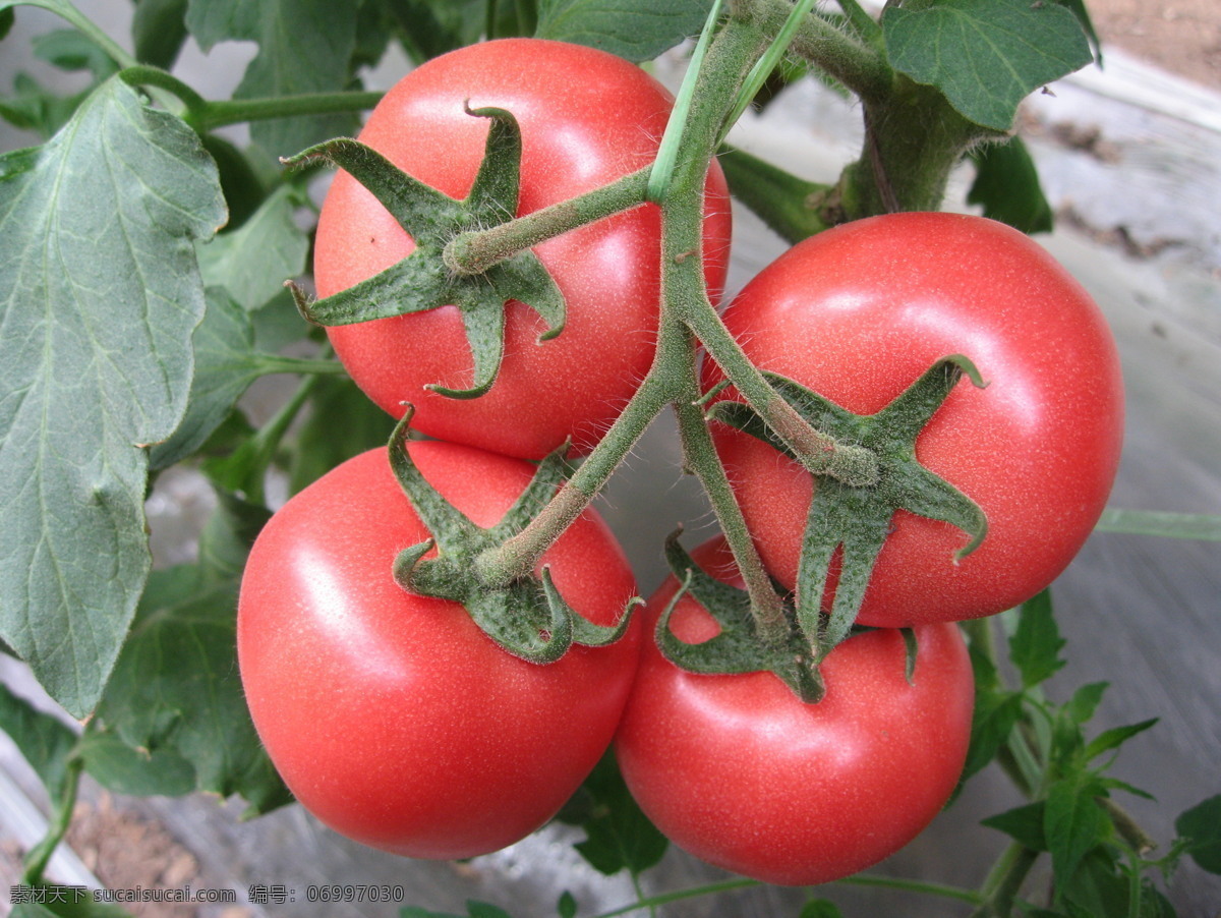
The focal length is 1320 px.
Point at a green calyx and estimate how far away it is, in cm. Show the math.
Location: (863, 504)
Edge pixels: (812, 663), (944, 358)
Size in pixels = √((944 − 812)² + (663 − 358)²) = 332 px
Physical size ≈ 5.9 cm
Depth = focal length × physical size / size in pixels = 1320 × 5.9 / 332 = 23.5 cm
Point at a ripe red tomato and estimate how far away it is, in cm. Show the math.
Location: (585, 263)
Edge pixels: (486, 446), (548, 43)
Size in pixels = √((548 − 486)² + (446 − 43)²) = 408 px
Physical size ≈ 7.7 cm
Depth = focal length × physical size / size in pixels = 1320 × 7.7 / 408 = 24.9 cm
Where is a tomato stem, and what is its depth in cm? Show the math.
Location: (541, 226)
Edge pixels: (446, 263), (646, 184)
Size in pixels = √((646 − 446)² + (263 − 184)²) = 215 px
Physical size ≈ 3.7 cm
Depth = focal length × physical size / size in pixels = 1320 × 3.7 / 215 = 22.7 cm
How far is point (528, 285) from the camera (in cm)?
23.8
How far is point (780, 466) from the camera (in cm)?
24.4
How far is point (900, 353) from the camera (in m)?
0.235
